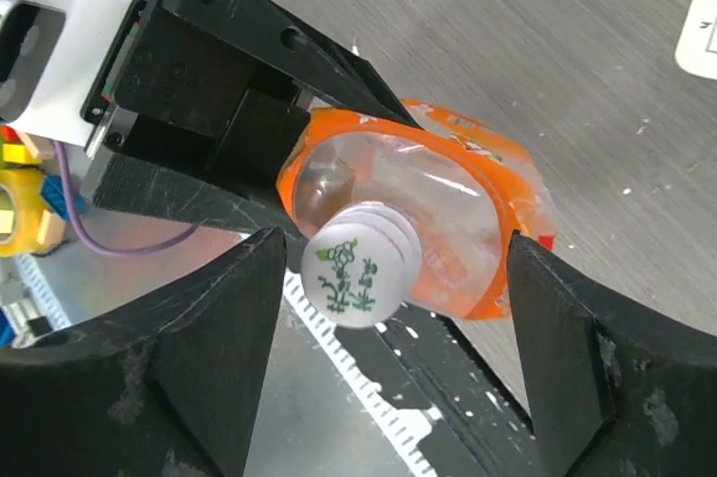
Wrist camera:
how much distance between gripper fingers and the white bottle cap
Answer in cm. It's 1.3 centimeters.
